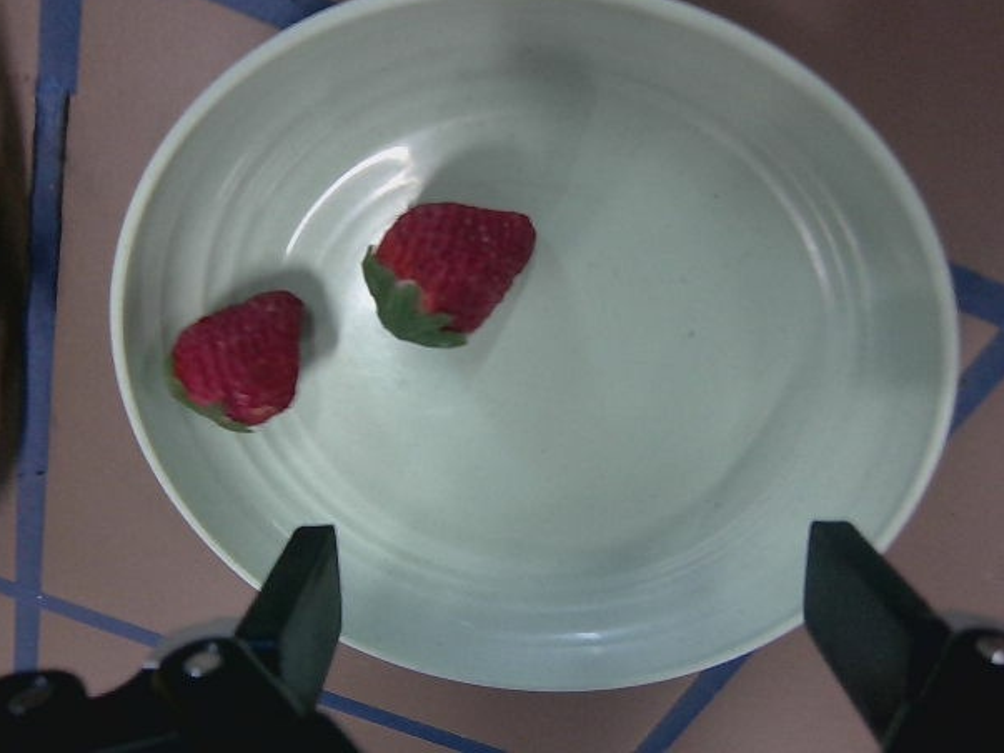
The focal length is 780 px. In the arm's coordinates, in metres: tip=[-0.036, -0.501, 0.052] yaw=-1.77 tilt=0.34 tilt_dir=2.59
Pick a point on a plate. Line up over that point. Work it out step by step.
Plate: pixel (573, 498)
Where the gripper would land: (586, 395)
Error right in the image ≈ -0.003 m
Error up in the image ≈ -0.035 m
Image right, in the arm's axes = (cos(yaw), sin(yaw)) = (cos(-1.77), sin(-1.77)) = (-0.198, -0.980)
Image up, in the arm's axes = (-sin(yaw), cos(yaw)) = (0.980, -0.198)
Move = error right * image right + error up * image up = -0.003 * (-0.198, -0.980) + (-0.035) * (0.980, -0.198) = (-0.034, 0.010) m
Target = tip + move = (-0.036, -0.501) + (-0.034, 0.010) = (-0.070, -0.491) m
Distance to move = sqrt((-0.034)^2 + 0.010^2) = 0.035 m
Lined up before the move (within 0.02 m)? 0.035 >= 0.02, so no
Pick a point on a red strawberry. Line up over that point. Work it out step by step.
Red strawberry: pixel (443, 265)
Where the gripper would land: (586, 395)
Error right in the image ≈ -0.029 m
Error up in the image ≈ 0.048 m
Image right, in the arm's axes = (cos(yaw), sin(yaw)) = (cos(-1.77), sin(-1.77)) = (-0.198, -0.980)
Image up, in the arm's axes = (-sin(yaw), cos(yaw)) = (0.980, -0.198)
Move = error right * image right + error up * image up = -0.029 * (-0.198, -0.980) + 0.048 * (0.980, -0.198) = (0.053, 0.019) m
Target = tip + move = (-0.036, -0.501) + (0.053, 0.019) = (0.017, -0.482) m
Distance to move = sqrt(0.053^2 + 0.019^2) = 0.056 m
Lined up before the move (within 0.02 m)? 0.056 >= 0.02, so no
